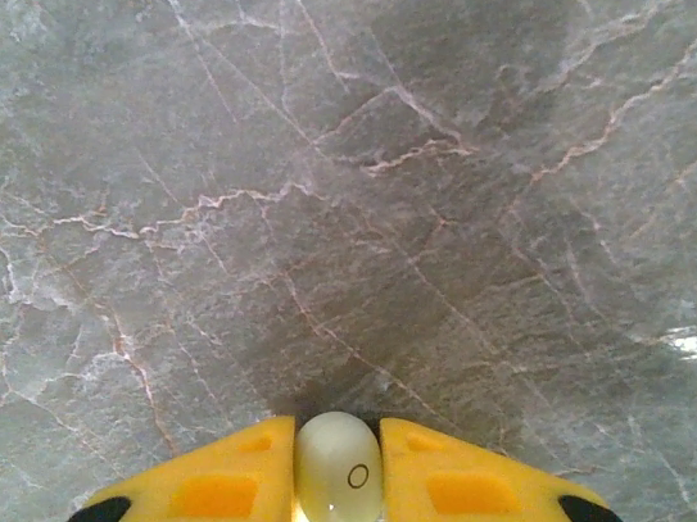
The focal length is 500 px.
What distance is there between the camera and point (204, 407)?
9.9 cm

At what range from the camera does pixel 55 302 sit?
0.10m

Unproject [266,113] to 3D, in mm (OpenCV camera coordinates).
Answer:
(-13, -23, 76)

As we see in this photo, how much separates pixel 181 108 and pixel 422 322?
0.171 feet

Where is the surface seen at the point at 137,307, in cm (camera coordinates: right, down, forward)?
(-4.0, 0.9, 9.4)

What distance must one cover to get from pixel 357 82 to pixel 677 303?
58 millimetres

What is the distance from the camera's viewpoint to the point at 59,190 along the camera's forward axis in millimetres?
88

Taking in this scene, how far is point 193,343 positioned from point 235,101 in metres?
0.04

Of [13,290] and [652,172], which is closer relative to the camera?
[652,172]

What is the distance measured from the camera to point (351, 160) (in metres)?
0.08

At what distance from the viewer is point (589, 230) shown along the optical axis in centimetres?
7.4

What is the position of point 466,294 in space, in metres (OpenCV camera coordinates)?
(0.019, 0.005, 0.081)

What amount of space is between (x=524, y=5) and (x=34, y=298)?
100 millimetres

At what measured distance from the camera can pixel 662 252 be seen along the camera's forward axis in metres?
0.07

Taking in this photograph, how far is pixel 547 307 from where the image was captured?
79mm

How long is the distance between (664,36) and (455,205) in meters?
0.03

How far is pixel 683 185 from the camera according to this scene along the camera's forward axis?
69mm

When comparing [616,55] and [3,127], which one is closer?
[616,55]

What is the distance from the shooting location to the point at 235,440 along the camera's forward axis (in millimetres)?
80

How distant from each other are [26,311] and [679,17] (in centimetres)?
11.9
